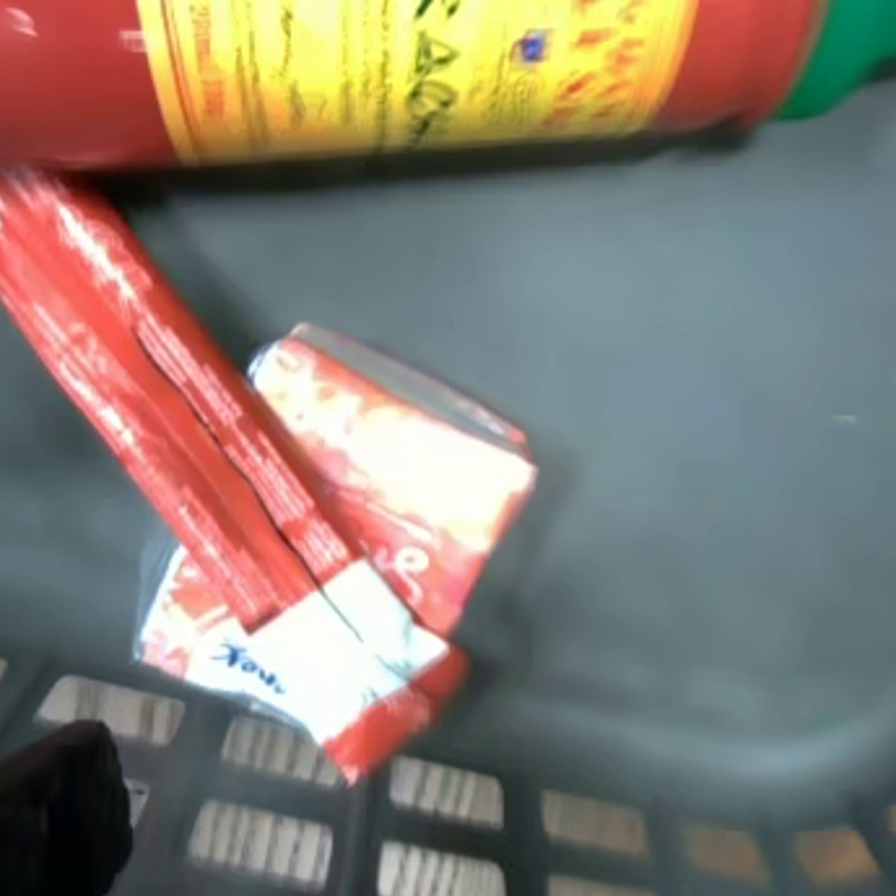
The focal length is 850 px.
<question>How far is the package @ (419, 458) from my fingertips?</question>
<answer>I'd put it at 74 millimeters.</answer>
